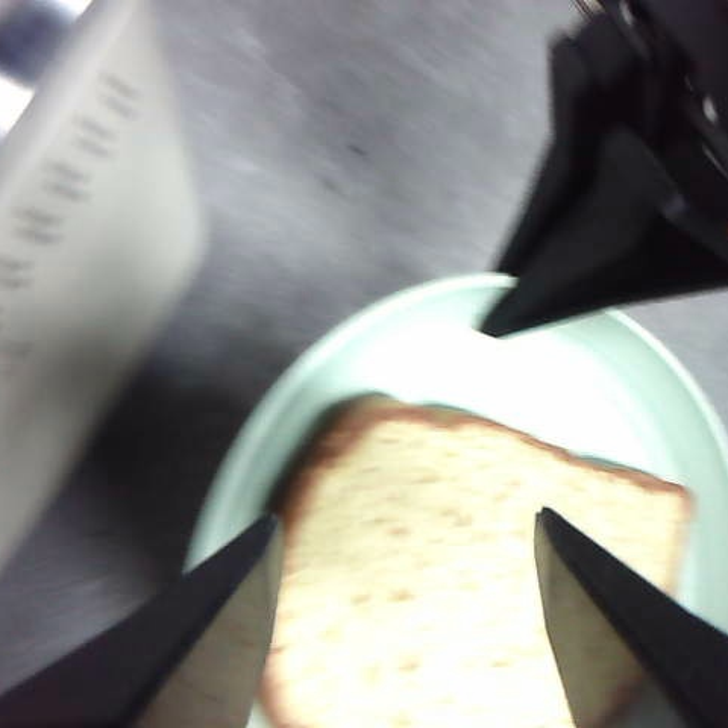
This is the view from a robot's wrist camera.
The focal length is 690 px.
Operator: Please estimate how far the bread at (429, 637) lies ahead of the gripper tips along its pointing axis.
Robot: 4.3 cm.
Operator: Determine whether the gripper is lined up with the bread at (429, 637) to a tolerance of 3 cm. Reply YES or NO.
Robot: NO.
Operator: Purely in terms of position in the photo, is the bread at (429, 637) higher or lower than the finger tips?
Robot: Lower.
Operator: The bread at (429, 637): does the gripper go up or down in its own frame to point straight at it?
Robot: Down.
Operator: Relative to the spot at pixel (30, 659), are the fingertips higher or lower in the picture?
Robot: Higher.
